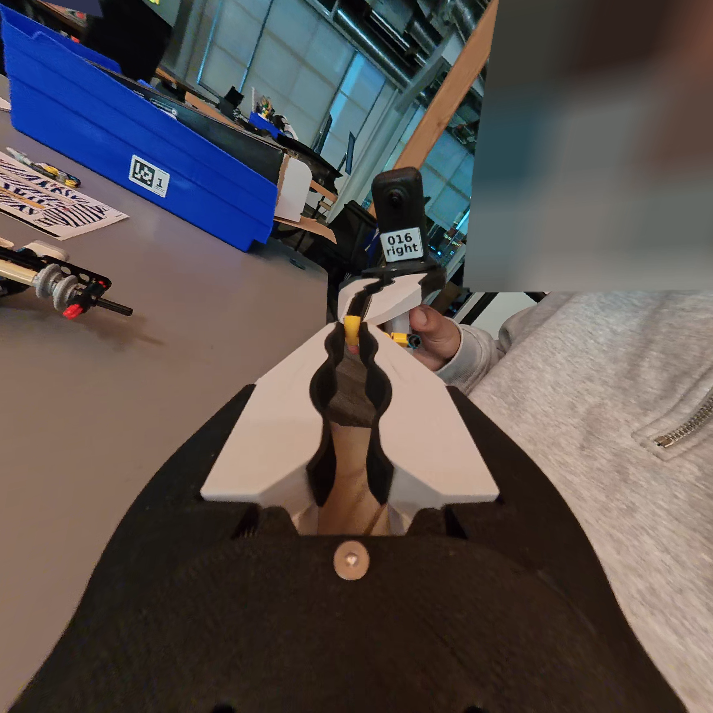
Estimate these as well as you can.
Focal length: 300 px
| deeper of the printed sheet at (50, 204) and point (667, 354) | The printed sheet at (50, 204) |
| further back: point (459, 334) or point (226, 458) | Point (459, 334) |
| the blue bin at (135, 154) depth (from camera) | 35.2 cm |
